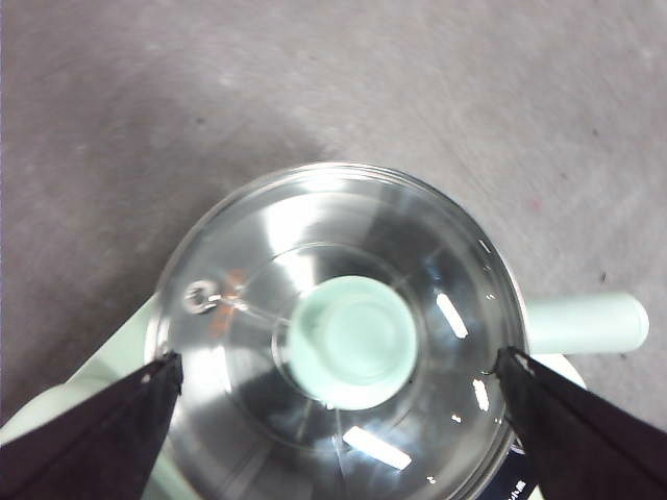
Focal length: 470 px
1. What's the camera's distance to the lid knob at (351, 342)?
a. 6.1 inches b. 13.1 inches c. 28.2 inches
a
2. ok so the spot at (563, 85) and the spot at (203, 203), which one is further away from the camera in this shot
a. the spot at (563, 85) b. the spot at (203, 203)
a
3. Which has more distance from the camera: the spot at (41, 402) or the spot at (129, 289)?
a. the spot at (41, 402) b. the spot at (129, 289)
b
4. Could you estimate how far the spot at (316, 45) is from the camera?
a. 10.2 inches b. 15.2 inches
b
5. In this photo, does the spot at (454, 247) lie less than 20 inches from the point the shot was taken from?
a. No b. Yes
b
6. Can you tell how far the spot at (325, 52) is from the camera?
a. 23.3 inches b. 15.2 inches
b
